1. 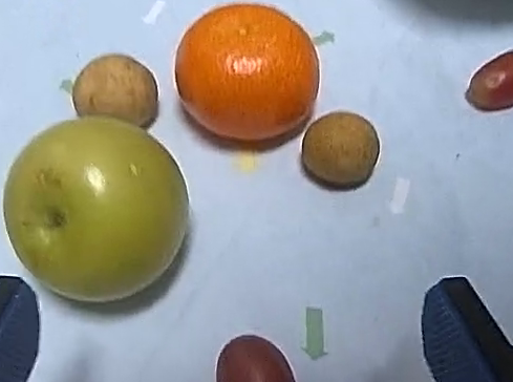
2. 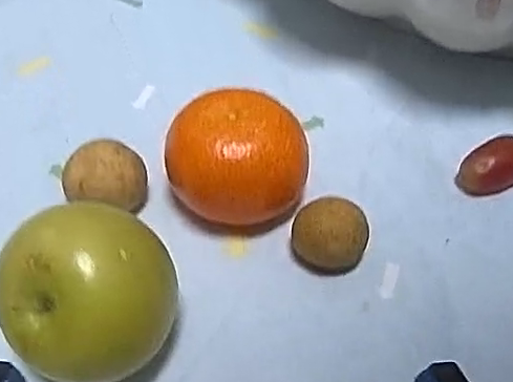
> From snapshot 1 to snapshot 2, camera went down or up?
Up
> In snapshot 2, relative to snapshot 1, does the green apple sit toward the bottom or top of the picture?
Bottom
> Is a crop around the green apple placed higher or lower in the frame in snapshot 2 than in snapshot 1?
Lower
